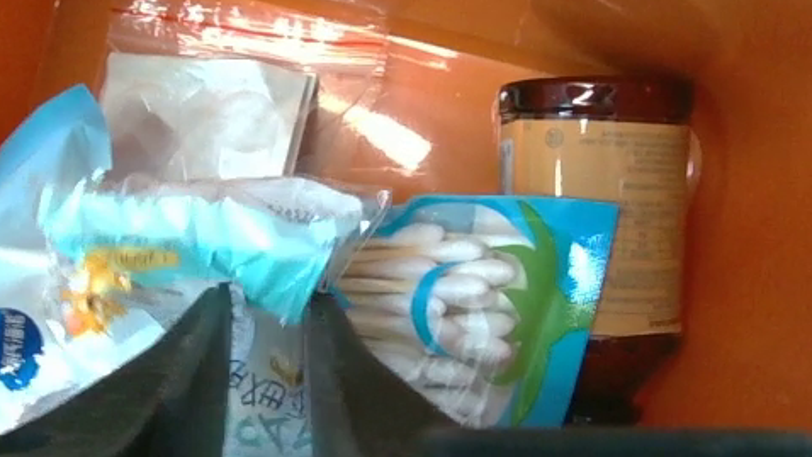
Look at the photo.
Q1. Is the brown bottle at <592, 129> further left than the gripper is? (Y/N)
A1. N

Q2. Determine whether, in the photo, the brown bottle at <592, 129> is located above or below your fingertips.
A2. above

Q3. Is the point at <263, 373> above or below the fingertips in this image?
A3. below

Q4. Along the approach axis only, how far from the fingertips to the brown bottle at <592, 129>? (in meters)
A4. 0.037 m

